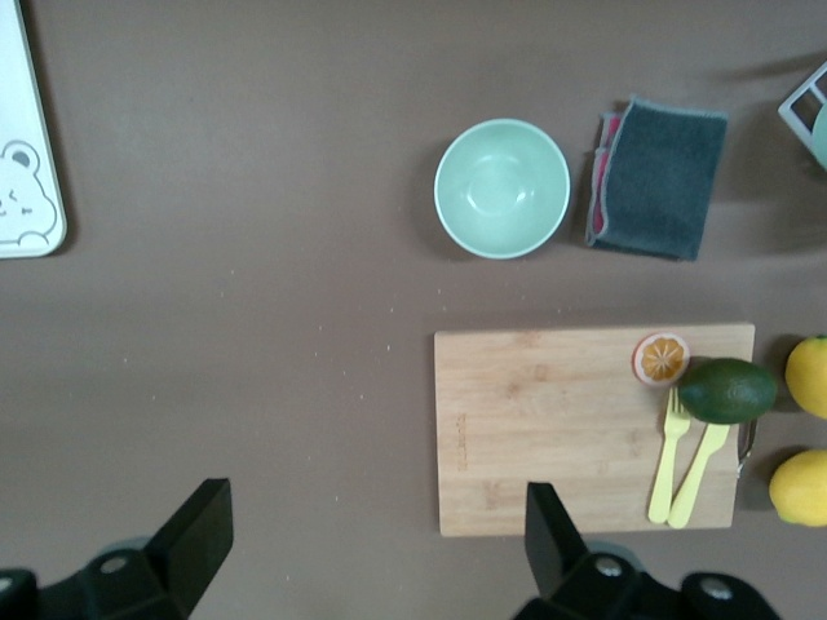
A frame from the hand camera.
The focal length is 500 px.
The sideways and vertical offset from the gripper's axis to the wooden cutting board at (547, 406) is 0.152 meters right and 0.082 meters down.
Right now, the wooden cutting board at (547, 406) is 0.395 meters from the gripper tips.
